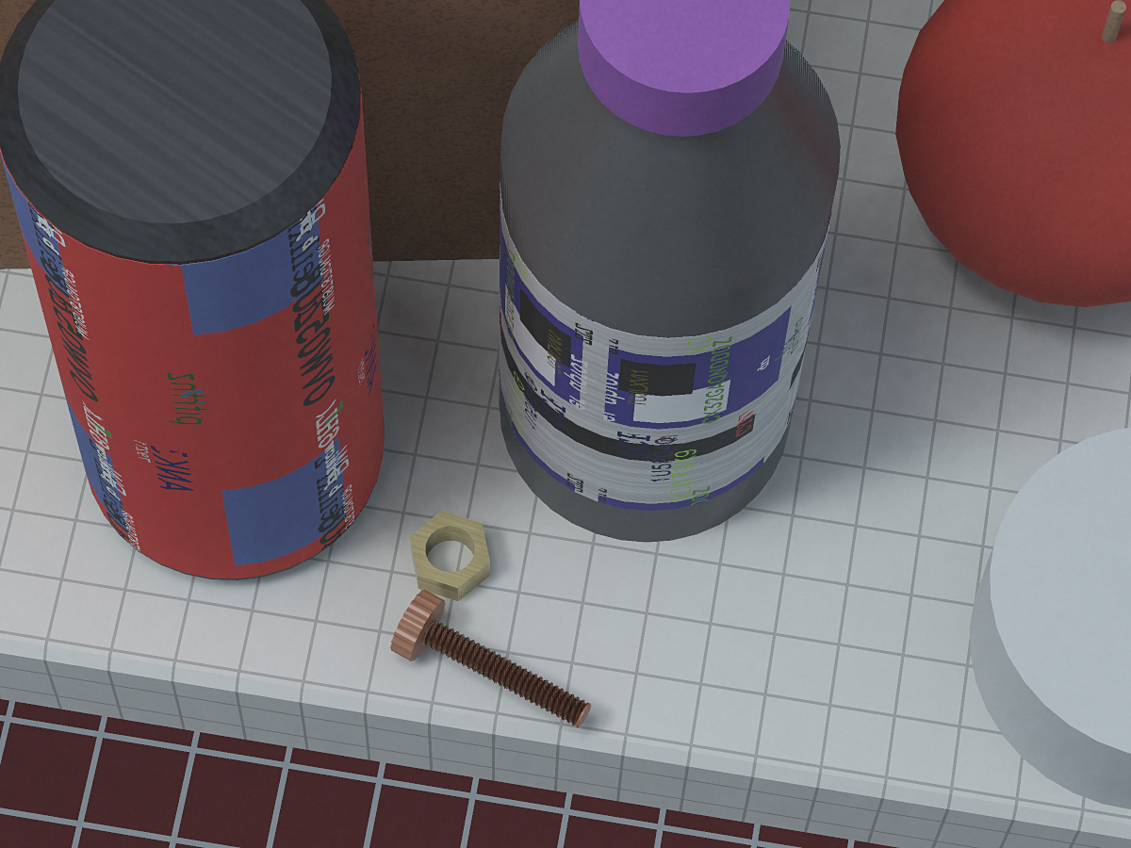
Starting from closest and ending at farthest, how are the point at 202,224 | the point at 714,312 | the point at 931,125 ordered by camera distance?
1. the point at 202,224
2. the point at 714,312
3. the point at 931,125

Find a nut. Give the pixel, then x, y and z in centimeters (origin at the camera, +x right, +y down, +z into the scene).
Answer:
(450, 531), at (-2.0, 1.9, 63.0)

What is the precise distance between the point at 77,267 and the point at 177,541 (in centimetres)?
10.0

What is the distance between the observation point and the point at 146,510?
60.3 cm

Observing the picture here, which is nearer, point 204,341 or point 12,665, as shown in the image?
point 204,341

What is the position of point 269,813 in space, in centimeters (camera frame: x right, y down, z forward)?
(-13.1, 17.2, 158.7)

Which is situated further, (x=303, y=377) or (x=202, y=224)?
(x=303, y=377)

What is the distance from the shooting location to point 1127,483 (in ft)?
2.002

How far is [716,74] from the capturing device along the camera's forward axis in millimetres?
508

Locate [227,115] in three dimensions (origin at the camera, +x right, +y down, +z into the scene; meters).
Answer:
(-0.048, -0.044, 0.515)

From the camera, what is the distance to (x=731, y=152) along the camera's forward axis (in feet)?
1.727

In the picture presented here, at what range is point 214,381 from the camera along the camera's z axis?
0.548 meters

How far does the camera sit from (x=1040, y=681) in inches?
23.45

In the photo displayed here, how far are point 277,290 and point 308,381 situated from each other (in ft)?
0.122

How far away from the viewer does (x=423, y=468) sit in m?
0.639

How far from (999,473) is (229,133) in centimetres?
18.5

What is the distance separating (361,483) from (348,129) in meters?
0.116

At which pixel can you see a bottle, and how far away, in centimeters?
(660, 260), 53.8 centimeters

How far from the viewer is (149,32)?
0.520m
